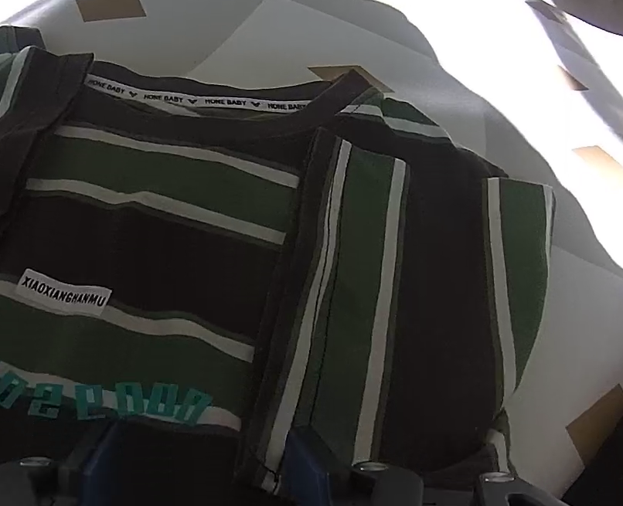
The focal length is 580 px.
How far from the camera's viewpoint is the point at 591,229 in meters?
0.288

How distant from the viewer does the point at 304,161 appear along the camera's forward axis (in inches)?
10.18

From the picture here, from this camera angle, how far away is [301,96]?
29.4 centimetres

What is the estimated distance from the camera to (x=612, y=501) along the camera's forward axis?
0.182m

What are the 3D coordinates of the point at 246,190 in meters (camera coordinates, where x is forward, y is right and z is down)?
(0.244, -0.027, -0.027)

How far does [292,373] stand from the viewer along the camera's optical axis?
0.642ft

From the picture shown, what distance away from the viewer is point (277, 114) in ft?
0.921

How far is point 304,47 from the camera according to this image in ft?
1.205

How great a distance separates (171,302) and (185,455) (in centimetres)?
5.9

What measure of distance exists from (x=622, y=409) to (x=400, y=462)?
125 millimetres

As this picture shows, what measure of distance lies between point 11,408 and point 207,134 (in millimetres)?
145

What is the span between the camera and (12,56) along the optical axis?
0.261m

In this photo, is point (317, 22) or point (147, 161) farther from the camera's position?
point (317, 22)

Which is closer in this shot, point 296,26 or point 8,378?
point 8,378

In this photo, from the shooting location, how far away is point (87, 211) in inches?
8.72

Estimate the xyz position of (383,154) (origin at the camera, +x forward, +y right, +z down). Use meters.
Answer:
(0.270, 0.035, -0.046)

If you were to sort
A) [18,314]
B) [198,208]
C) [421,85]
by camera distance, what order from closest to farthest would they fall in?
[18,314] < [198,208] < [421,85]

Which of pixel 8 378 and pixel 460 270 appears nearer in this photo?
pixel 8 378

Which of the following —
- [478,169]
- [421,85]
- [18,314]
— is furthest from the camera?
[421,85]

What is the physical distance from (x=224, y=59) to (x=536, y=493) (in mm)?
307

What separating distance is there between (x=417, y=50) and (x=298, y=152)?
0.659 feet

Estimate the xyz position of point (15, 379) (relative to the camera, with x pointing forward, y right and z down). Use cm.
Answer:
(17.7, -10.2, 4.3)

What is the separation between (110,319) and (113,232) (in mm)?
38
